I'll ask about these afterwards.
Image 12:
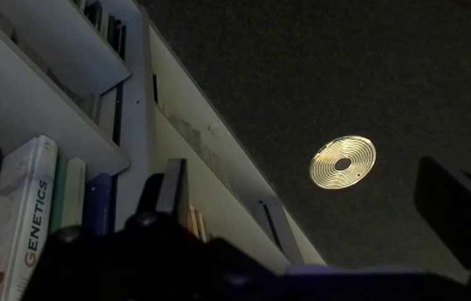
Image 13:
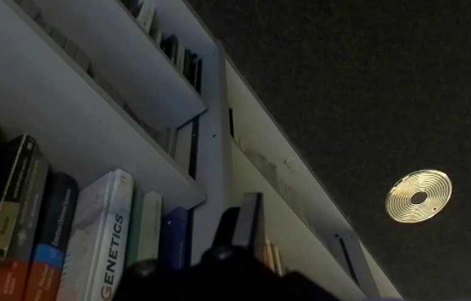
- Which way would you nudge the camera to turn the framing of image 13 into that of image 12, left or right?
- Right.
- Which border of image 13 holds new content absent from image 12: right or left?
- Left.
